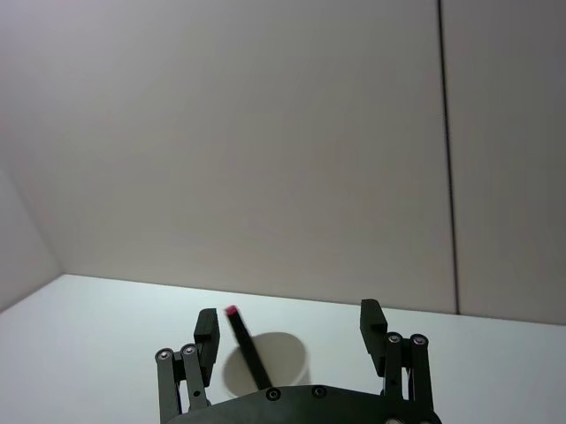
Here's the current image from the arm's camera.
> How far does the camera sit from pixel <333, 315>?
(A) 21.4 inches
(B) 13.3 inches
A
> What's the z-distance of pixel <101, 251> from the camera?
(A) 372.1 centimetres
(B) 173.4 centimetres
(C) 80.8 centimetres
C
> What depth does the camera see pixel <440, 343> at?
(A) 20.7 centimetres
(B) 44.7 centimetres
B
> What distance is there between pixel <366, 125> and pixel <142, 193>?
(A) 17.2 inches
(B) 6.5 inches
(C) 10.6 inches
A
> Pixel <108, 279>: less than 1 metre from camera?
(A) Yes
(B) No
A
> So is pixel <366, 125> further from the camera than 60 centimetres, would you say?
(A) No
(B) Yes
A
